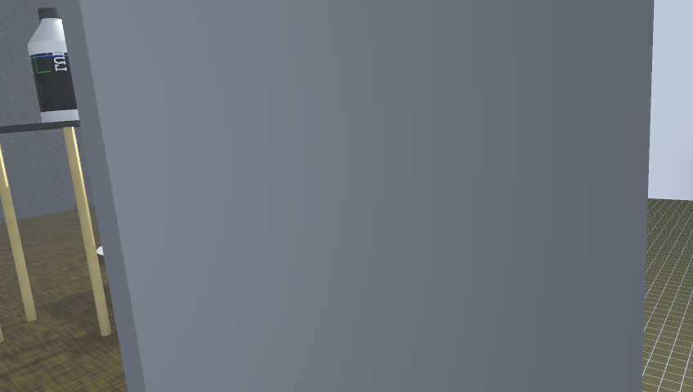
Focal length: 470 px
* **greater camera distance (the spot at pixel <539, 191>, the bottle at <52, 69>):** The bottle at <52, 69>.
* **greater camera distance (the spot at pixel <51, 45>, the spot at pixel <24, 325>):** The spot at pixel <24, 325>.
* **lens-to-spot at pixel <109, 326> distance:** 0.68 meters.
* **estimated depth of the spot at pixel <53, 122>:** 0.62 meters.
* **depth to the spot at pixel <68, 133>:** 0.63 meters.
* **the spot at pixel <24, 325> to the bottle at <52, 69> dist:** 0.40 meters.
